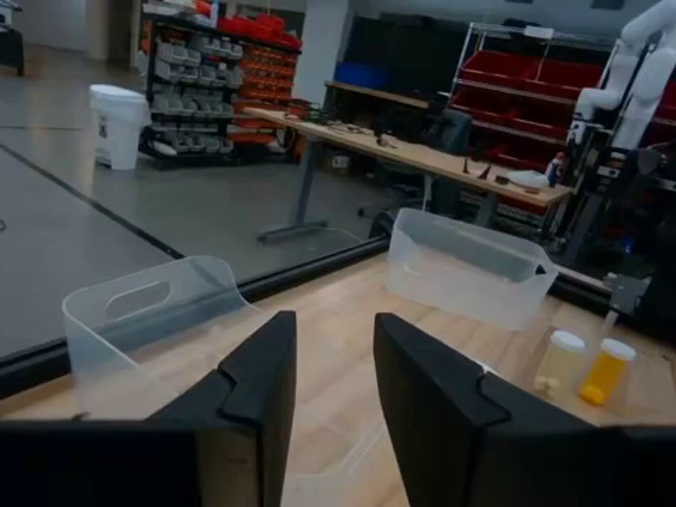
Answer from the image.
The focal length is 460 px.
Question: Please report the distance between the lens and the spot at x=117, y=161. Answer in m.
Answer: about 3.35 meters

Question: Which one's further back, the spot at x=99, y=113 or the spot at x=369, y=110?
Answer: the spot at x=369, y=110

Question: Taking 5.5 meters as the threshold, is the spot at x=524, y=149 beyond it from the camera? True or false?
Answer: false

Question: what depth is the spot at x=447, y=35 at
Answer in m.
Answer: about 3.91 meters

